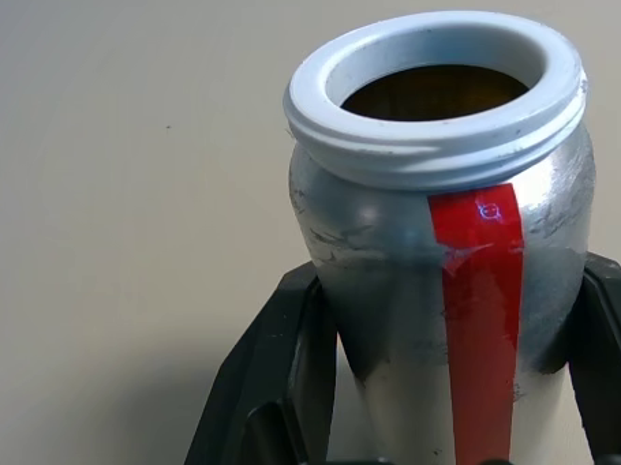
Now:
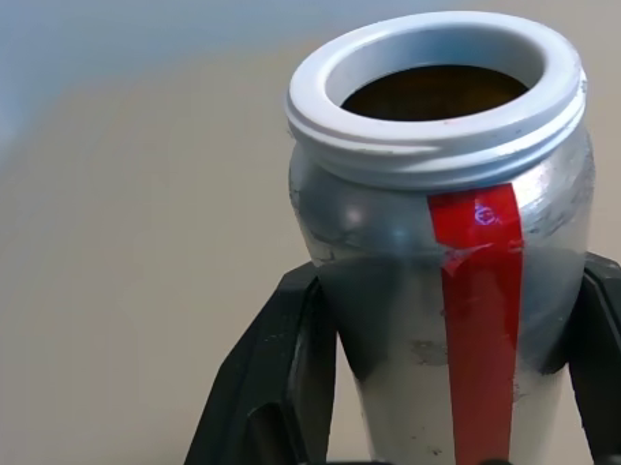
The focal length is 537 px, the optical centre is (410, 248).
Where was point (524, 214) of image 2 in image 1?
moved
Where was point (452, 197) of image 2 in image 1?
moved
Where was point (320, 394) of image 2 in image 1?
on the gripper
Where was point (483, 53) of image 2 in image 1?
moved
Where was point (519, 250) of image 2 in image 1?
on the gripper
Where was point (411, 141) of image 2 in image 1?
moved
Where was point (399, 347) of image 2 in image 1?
on the gripper
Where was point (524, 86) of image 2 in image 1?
on the gripper
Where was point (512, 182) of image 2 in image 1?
moved
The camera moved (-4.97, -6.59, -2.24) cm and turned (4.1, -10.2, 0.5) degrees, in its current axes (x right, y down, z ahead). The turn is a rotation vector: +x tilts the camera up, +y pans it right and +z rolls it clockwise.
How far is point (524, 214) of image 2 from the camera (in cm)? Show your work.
Match in image 1: it moved, so can't triangulate
Depth ≈ 7.6 cm
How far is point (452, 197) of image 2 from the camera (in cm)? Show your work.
Match in image 1: it moved, so can't triangulate
Depth ≈ 7.5 cm
